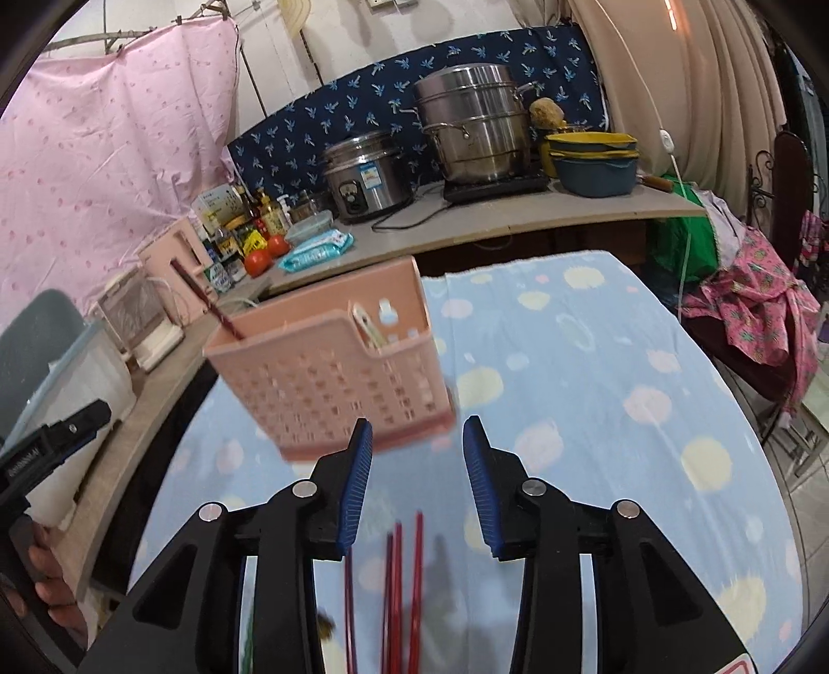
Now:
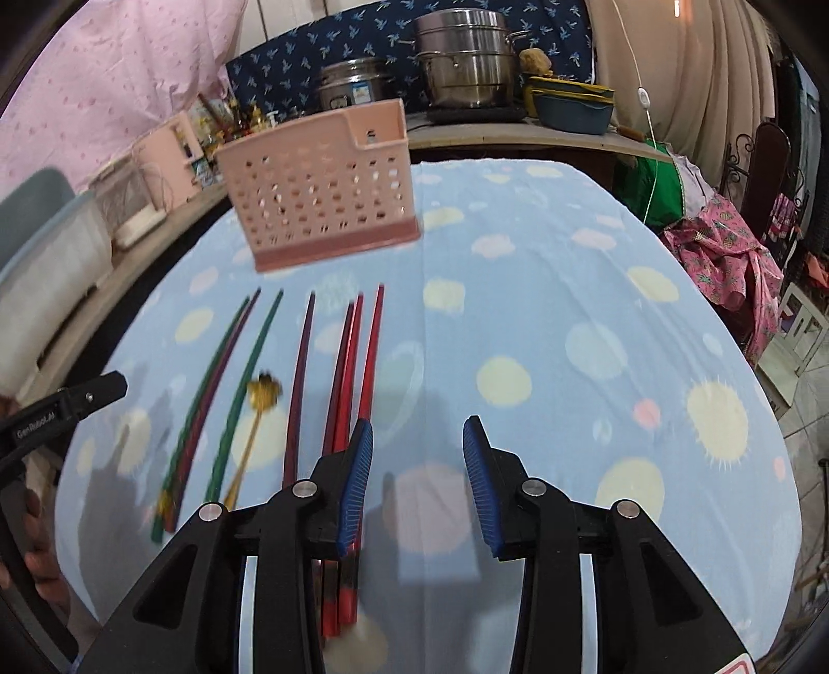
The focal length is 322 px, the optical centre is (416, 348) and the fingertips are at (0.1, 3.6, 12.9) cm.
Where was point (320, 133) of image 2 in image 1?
[323, 341]
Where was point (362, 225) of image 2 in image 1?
[390, 426]
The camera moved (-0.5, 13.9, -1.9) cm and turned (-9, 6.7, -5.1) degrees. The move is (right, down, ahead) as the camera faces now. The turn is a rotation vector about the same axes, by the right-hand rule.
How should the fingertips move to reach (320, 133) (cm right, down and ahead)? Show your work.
Same point in image 1: (323, 341)
Lens distortion: too large to triangulate
Depth ≈ 22.1 cm
Right of the camera ≈ -8.2 cm
Down from the camera ≈ -18.4 cm
From the fingertips = (right, down, depth) - fingertips = (-8.2, -18.4, 22.1) - (0.1, 3.6, 12.9) = (-8.3, -22.0, 9.2) cm
Would the fingertips close on that exact spot? no
